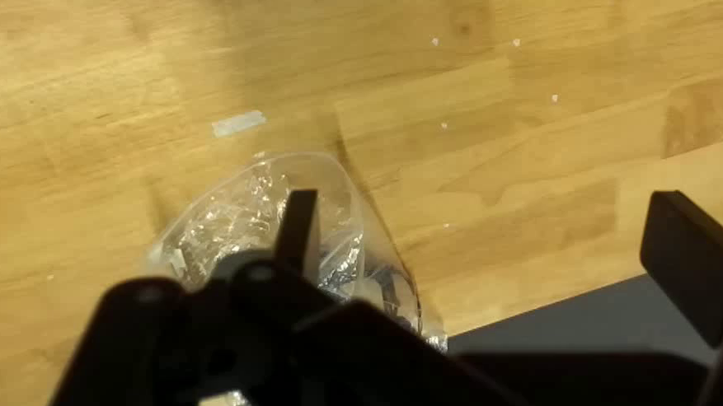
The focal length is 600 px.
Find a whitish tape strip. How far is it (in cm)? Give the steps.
Position in the image: (242, 122)
Edges: (213, 131), (264, 115)
Size in the image = sqrt((264 - 213)^2 + (131 - 115)^2) = 53 px
Real size ≈ 4.2 cm
Distance from the camera = focal length * real size / size in the image = 600 * 4.2 / 53 = 47.5 cm
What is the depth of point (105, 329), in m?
0.097
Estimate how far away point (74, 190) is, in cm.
47.4
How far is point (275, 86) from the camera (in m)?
0.472
